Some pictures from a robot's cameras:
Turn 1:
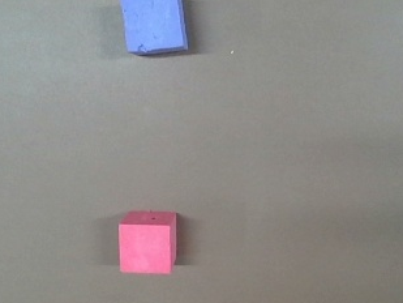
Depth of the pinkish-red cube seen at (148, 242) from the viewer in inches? The distance from the camera to the pinkish-red cube seen at (148, 242) is 23.1in.
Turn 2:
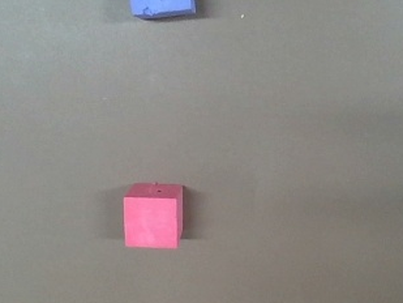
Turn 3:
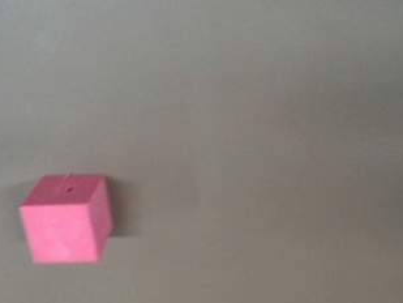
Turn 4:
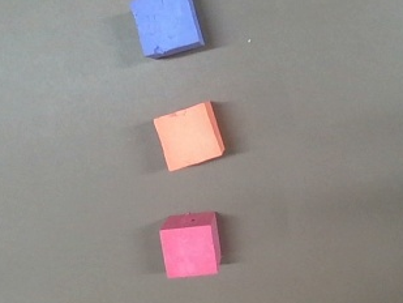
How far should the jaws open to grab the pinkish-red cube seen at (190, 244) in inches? The pinkish-red cube seen at (190, 244) has a width of 2.7in.
